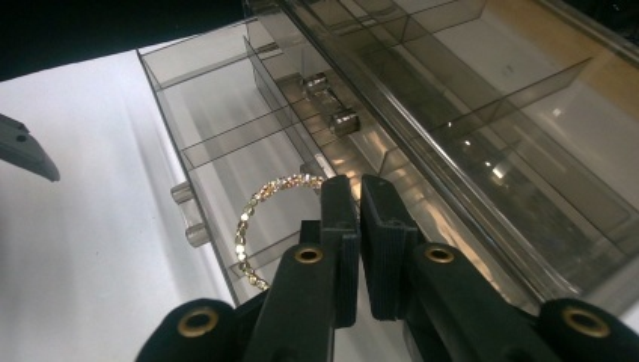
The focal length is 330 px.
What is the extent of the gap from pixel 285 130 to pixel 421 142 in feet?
0.47

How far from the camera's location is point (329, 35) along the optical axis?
145 millimetres

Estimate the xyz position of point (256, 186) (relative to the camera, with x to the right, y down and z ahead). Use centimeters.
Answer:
(-4.3, 0.4, 22.5)

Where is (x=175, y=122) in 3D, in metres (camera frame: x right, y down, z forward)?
(-0.110, -0.044, 0.251)

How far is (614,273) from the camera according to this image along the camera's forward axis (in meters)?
0.08

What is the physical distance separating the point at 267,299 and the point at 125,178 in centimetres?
20.7

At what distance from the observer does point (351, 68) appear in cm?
13.3

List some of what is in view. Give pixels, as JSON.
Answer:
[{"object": "beaded gold bracelet", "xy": [259, 219]}]

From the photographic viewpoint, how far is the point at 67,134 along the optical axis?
0.792ft

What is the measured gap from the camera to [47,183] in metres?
0.22

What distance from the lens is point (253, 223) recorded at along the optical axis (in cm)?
21.0

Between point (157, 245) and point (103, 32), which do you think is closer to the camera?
point (157, 245)

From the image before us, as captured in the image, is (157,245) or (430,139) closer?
(430,139)

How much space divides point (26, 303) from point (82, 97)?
0.528ft

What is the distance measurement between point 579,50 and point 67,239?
31.3cm

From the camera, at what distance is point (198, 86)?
27.4 centimetres

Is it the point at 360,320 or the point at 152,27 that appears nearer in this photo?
the point at 360,320

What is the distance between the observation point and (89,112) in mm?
254
